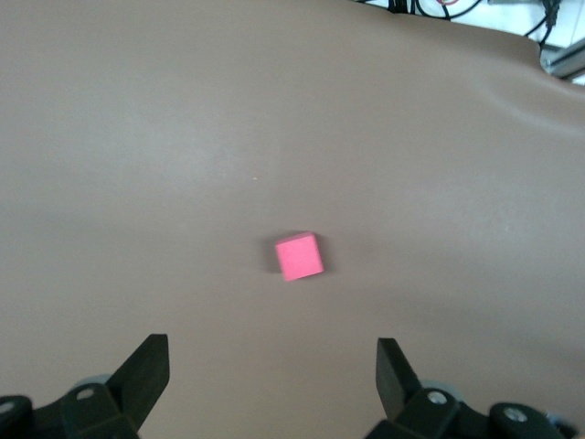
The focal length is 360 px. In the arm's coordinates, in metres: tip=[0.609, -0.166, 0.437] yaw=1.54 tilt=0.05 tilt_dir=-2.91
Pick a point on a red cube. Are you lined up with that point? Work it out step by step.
Red cube: pixel (299, 257)
Going straight down, the gripper lands at: (292, 254)
Gap right in the picture ≈ 0.010 m
Gap up in the picture ≈ -0.004 m
Picture right, in the arm's axes = (cos(yaw), sin(yaw)) = (cos(1.54), sin(1.54)) = (0.031, 1.000)
Picture up, in the arm's axes = (-sin(yaw), cos(yaw)) = (-1.000, 0.031)
Move = gap right × picture right + gap up × picture up = 0.010 × (0.031, 1.000) + (-0.004) × (-1.000, 0.031) = (0.004, 0.010) m
Goal = tip + move = (0.609, -0.166) + (0.004, 0.010) = (0.613, -0.156) m
Length of the move = √(0.004² + 0.010²) = 0.011 m
Lined up (within 0.02 m)? 0.011 < 0.02, so yes
